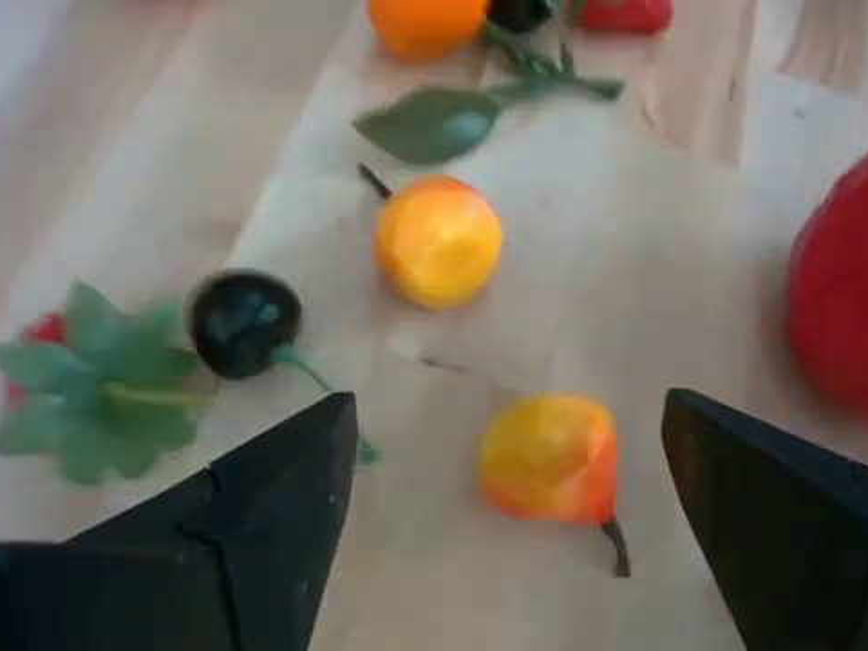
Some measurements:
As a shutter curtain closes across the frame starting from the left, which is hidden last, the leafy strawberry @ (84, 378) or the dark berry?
The dark berry.

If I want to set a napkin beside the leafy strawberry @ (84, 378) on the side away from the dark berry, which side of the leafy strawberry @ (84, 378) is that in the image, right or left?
Left.

